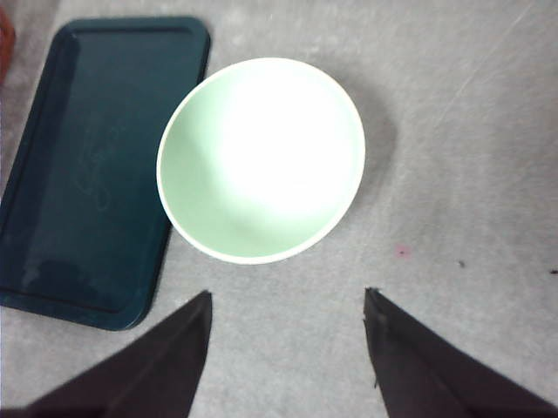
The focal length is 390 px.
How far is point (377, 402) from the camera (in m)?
0.251
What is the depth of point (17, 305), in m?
0.317
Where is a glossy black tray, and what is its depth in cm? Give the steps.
Pixel: (90, 165)
Endpoints: (63, 318), (129, 17)
Size in the image = sqrt((129 - 63)^2 + (318 - 17)^2) = 308 px
True size: about 26.5 cm
Distance from the camera = focal length * true size / size in the image = 390 * 26.5 / 308 = 33.6 cm
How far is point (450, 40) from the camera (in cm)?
29.4
